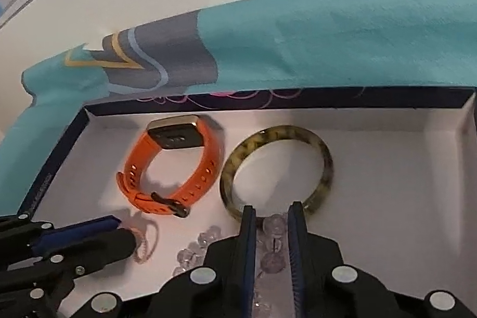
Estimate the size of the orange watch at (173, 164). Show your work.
Actual size ~ 6.6 cm
Endpoints: (142, 211), (203, 119)
Apparent size = sqrt((203 - 142)**2 + (211 - 119)**2) = 110 px
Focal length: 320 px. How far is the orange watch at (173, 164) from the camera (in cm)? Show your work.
Depth = focal length * actual size / apparent size = 320 * 6.6 / 110 = 19.2 cm
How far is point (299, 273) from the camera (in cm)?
8.3
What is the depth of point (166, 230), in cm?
17.2
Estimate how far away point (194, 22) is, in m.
0.251
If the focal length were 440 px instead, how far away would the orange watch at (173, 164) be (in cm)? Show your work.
Depth = focal length * actual size / apparent size = 440 * 6.6 / 110 = 26.4 cm
